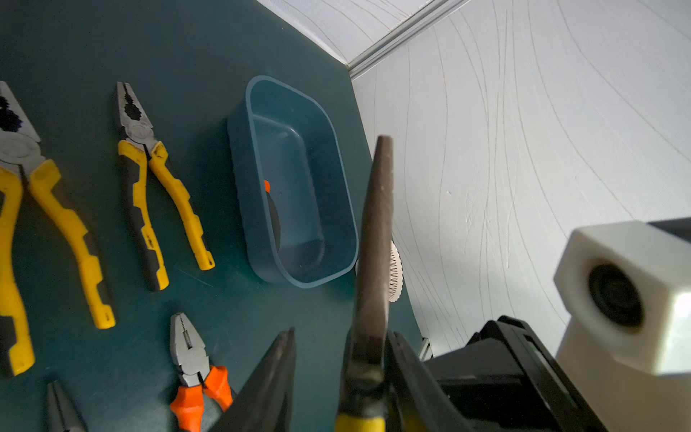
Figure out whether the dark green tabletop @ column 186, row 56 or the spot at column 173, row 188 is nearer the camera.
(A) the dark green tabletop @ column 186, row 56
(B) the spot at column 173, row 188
B
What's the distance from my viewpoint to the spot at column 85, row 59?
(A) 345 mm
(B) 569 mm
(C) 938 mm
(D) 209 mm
D
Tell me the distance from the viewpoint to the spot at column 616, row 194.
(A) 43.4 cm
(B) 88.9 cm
A
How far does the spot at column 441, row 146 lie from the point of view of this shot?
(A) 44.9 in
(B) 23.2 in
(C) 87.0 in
B
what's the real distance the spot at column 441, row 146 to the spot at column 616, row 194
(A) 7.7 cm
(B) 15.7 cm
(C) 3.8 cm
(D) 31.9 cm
D
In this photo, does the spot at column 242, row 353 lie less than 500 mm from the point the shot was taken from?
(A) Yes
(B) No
A
